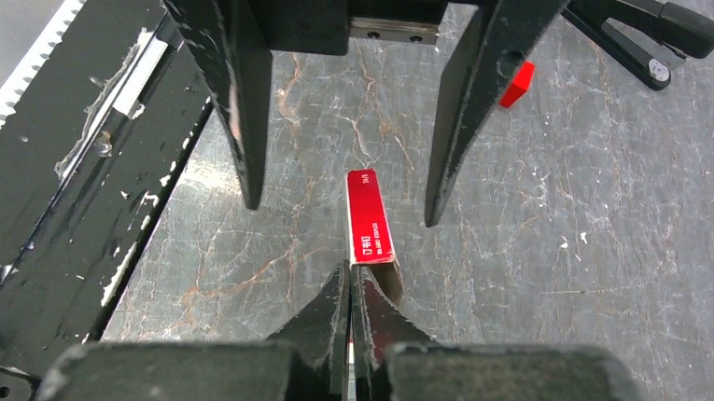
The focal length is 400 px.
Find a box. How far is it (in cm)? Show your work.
Pixel: (372, 252)
Opposite edges: (349, 244), (390, 234)
Span in pixels = sqrt((390 - 349)**2 + (244 - 234)**2) = 42 px
Actual span ~ 1.6 cm
Depth = focal length * actual span / span in pixels = 400 * 1.6 / 42 = 15.2 cm
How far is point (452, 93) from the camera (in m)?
0.161
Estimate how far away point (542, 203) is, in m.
0.377
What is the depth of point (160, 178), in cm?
29.5
